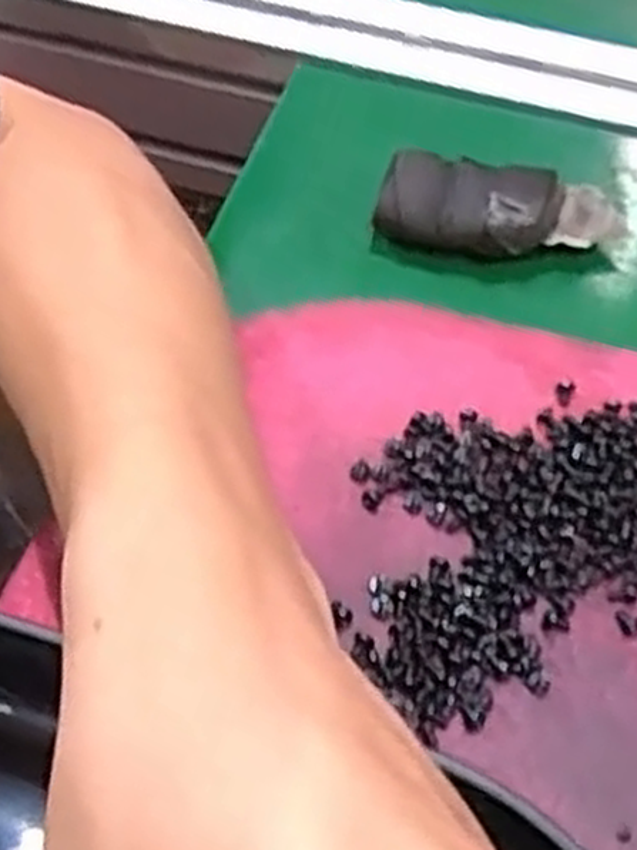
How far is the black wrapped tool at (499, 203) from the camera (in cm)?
35.0
